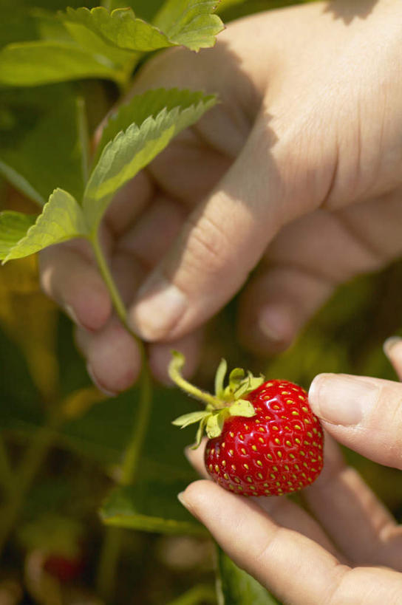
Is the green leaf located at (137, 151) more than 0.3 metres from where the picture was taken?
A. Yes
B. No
B. No
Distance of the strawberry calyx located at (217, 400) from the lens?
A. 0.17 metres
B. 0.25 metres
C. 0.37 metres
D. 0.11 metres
B. 0.25 metres
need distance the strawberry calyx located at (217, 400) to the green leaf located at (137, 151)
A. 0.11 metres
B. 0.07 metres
B. 0.07 metres
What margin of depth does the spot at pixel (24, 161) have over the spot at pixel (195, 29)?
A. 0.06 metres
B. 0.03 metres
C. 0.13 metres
A. 0.06 metres
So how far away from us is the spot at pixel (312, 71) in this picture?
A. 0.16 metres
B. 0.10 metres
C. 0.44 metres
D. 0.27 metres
D. 0.27 metres
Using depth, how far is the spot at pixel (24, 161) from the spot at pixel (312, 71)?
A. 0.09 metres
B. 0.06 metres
A. 0.09 metres
